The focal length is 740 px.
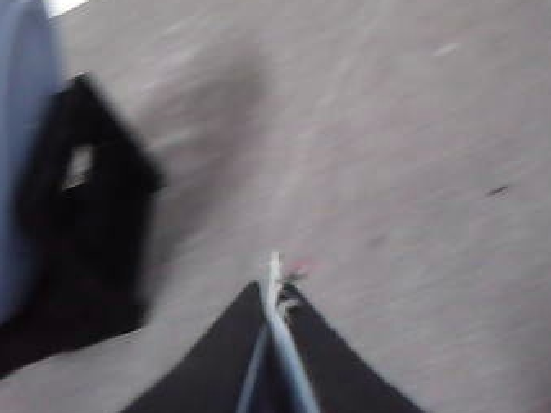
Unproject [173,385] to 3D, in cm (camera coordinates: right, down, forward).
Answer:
(-1.2, 2.2, 9.2)

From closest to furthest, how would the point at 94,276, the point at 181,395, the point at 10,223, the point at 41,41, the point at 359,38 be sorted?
1. the point at 181,395
2. the point at 10,223
3. the point at 94,276
4. the point at 41,41
5. the point at 359,38

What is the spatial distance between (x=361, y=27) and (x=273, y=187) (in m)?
0.139

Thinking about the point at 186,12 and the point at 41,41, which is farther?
the point at 186,12

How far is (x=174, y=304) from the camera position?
343 mm

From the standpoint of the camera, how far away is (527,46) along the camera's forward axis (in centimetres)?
35.7

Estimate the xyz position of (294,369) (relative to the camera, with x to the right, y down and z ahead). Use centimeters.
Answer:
(0.2, 2.1, 9.7)

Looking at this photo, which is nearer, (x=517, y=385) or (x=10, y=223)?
(x=517, y=385)

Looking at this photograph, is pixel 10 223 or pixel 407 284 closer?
pixel 407 284

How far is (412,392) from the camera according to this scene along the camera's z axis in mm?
251

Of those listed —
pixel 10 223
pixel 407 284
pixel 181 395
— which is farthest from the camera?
pixel 10 223

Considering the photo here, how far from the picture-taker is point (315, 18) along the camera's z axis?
1.602 feet

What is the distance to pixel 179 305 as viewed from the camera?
1.116 feet

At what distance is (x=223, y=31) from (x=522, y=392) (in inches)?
14.97

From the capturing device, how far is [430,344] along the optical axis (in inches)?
10.28

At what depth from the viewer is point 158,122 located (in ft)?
1.592

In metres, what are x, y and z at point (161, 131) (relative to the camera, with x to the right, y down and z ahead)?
(-0.073, -0.048, 0.471)

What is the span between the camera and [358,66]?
1.367ft

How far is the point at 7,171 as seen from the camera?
30.3cm

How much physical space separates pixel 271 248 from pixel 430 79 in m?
0.122

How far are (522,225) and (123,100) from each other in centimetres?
33.9

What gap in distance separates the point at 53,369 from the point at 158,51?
0.973 feet

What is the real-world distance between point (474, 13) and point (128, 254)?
226 millimetres
